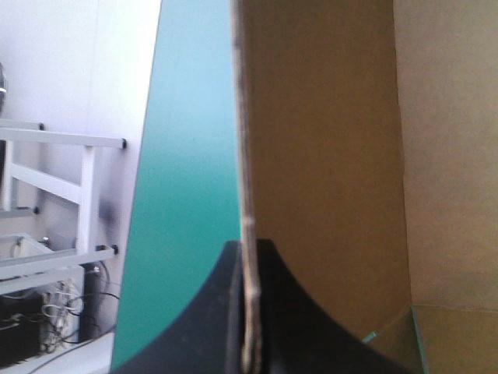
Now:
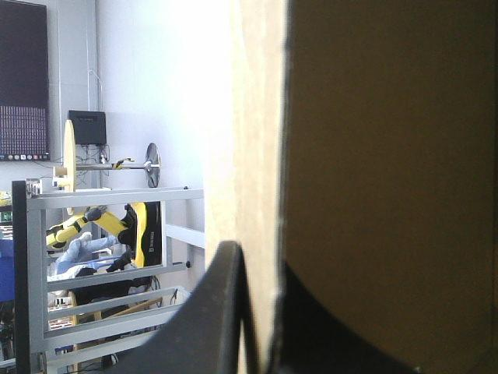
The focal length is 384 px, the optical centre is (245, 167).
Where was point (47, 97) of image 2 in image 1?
out of view
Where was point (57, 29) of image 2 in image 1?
out of view
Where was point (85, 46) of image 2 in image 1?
out of view
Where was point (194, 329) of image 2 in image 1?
on the gripper
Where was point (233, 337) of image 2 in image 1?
on the gripper
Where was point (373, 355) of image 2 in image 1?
on the gripper
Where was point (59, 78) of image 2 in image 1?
out of view
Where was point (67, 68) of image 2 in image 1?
out of view
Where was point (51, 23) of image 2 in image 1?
out of view
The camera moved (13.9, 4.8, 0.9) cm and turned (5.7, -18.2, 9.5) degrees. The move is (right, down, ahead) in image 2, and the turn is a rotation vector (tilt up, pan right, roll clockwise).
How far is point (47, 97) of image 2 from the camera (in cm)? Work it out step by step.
Same point in image 1: out of view, so can't triangulate
Estimated depth ≈ 409.7 cm
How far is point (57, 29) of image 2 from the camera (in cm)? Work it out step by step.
Same point in image 1: out of view, so can't triangulate
Estimated depth ≈ 411.7 cm
